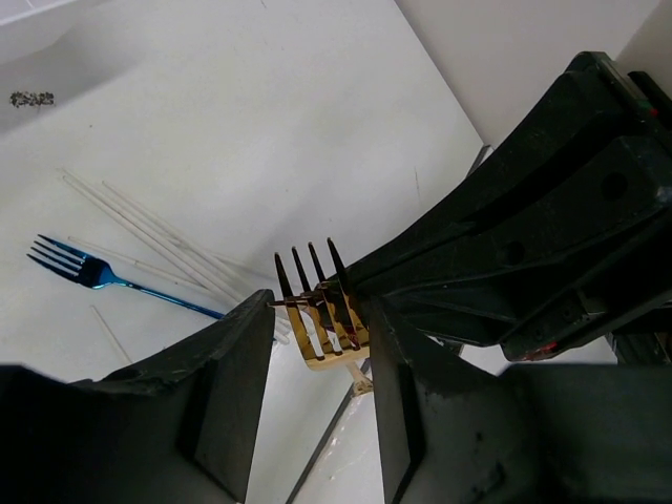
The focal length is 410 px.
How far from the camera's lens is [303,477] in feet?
1.281

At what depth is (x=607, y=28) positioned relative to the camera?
557mm

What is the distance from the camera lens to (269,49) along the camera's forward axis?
0.472 m

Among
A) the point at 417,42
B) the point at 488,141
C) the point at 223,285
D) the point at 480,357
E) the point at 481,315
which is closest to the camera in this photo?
the point at 481,315

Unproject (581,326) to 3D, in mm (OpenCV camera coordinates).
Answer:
(87, 25, 145)

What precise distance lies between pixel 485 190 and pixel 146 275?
290mm

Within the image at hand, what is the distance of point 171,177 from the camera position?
14.53 inches

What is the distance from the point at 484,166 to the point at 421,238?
33 mm

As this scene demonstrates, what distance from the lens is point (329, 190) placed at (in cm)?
48.6

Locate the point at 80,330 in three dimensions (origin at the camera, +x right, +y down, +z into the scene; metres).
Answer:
(-0.189, 0.055, 0.301)

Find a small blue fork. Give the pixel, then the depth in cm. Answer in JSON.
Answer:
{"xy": [89, 271], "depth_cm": 31.3}

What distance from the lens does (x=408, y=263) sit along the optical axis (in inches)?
5.92

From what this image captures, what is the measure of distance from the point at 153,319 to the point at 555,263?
0.302 metres

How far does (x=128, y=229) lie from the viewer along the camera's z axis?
0.337 meters

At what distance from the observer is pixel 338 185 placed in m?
0.498

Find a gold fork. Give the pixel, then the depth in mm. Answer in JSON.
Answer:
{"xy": [328, 340], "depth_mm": 160}

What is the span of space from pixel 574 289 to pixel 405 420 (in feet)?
0.329

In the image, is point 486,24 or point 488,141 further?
point 488,141

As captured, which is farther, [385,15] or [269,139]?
[385,15]
